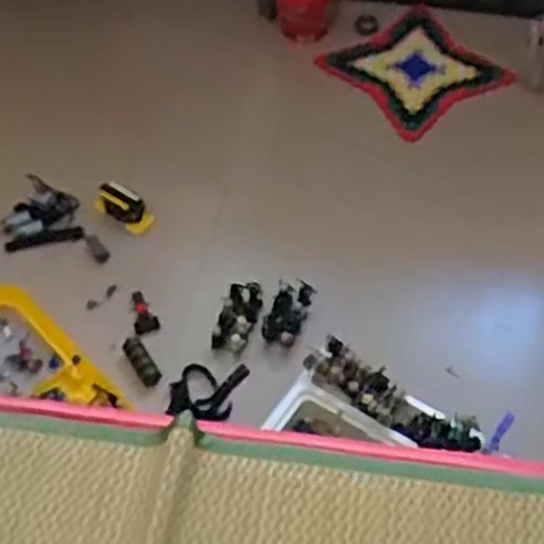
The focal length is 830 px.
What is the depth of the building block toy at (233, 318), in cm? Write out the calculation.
Edges: (251, 281), (227, 351)
Real size ≈ 11.6 cm
Size in the image = √((251 - 227)² + (351 - 281)²) = 74 px
Depth = focal length × real size / size in the image = 830 × 11.6 / 74 = 130.1 cm
